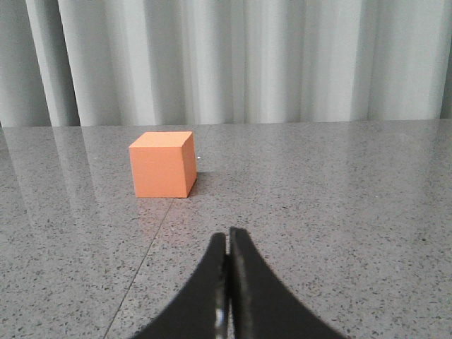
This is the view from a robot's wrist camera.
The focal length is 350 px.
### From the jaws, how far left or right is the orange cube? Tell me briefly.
From here, 7.2 centimetres to the left.

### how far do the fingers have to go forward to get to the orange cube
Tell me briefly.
26.3 centimetres ahead.

